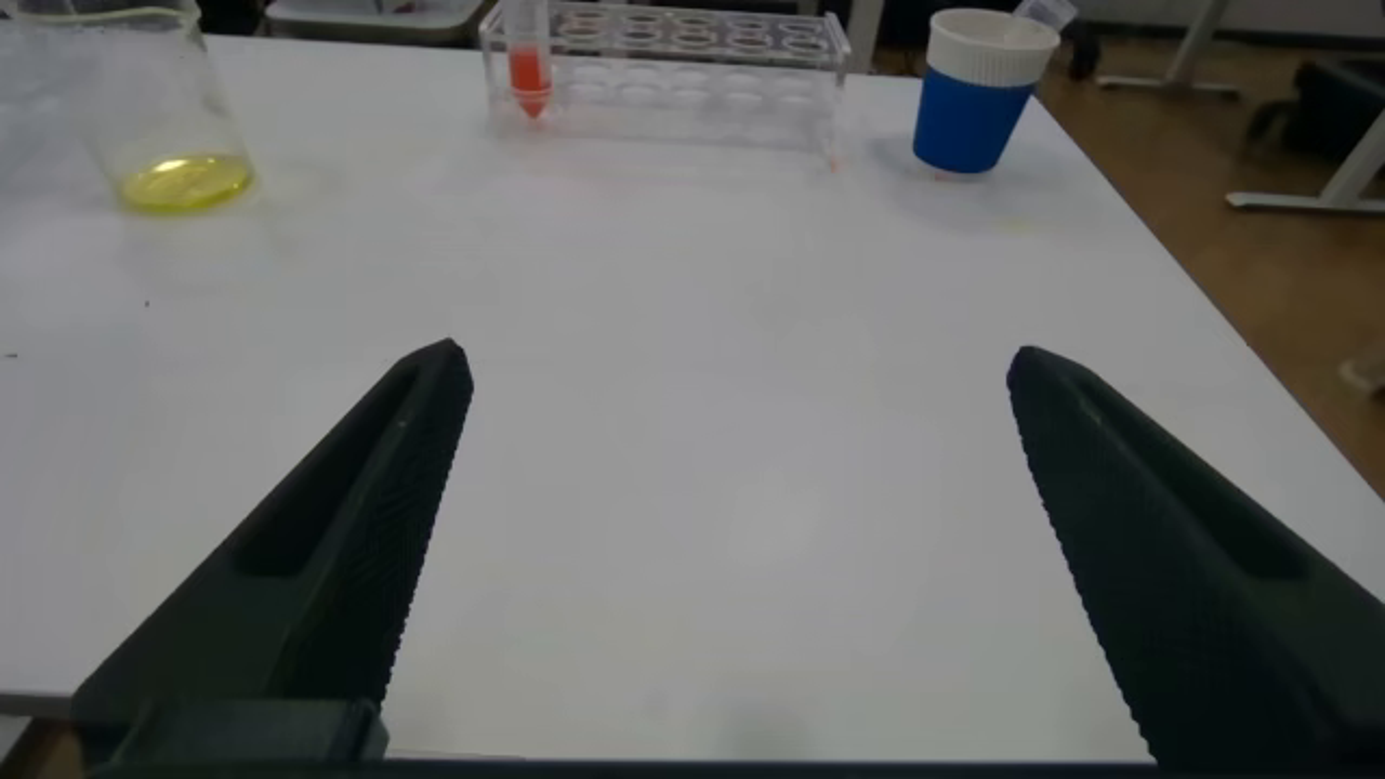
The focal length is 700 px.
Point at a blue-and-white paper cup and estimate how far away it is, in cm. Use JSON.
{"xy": [992, 46], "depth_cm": 41.6}
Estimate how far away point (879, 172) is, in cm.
48.8
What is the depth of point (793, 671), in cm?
23.4
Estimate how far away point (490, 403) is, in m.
0.314
